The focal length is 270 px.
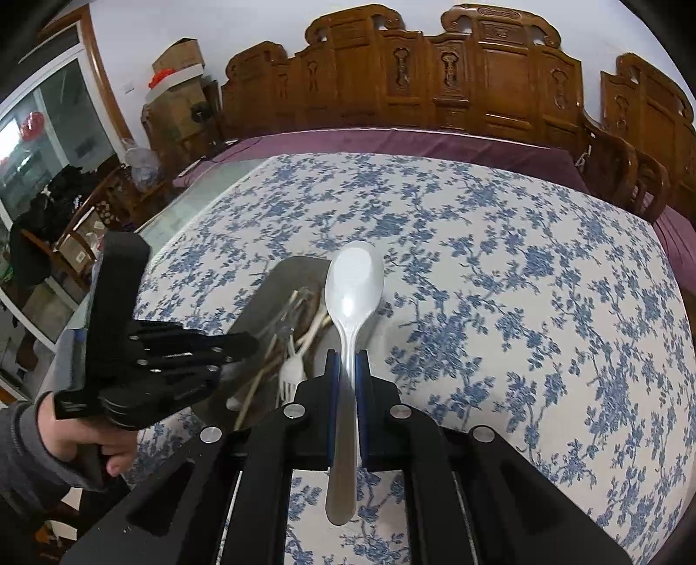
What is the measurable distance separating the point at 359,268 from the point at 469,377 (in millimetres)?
175

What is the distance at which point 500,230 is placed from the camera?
13.80 inches

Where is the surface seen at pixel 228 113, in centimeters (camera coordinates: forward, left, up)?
(144.9, 83.9, 127.8)

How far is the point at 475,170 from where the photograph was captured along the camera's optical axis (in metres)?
0.475

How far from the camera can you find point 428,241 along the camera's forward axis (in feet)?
1.184

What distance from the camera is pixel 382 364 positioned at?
0.262 metres

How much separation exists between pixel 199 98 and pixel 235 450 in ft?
7.090

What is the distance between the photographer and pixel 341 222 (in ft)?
1.401

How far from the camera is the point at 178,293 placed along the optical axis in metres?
0.402

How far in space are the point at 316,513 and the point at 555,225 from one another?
1.664 ft

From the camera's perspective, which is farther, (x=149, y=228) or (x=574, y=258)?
(x=149, y=228)

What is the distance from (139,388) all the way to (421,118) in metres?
1.282

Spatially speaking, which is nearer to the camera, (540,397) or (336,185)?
(540,397)

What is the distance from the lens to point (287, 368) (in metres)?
0.247

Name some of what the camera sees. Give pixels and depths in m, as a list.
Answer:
- white plastic spoon [355,283]: 0.133 m

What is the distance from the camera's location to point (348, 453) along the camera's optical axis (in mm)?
104

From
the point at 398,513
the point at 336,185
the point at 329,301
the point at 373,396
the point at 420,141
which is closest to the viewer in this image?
the point at 373,396

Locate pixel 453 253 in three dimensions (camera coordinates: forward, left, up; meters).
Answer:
(0.338, -0.144, 0.054)
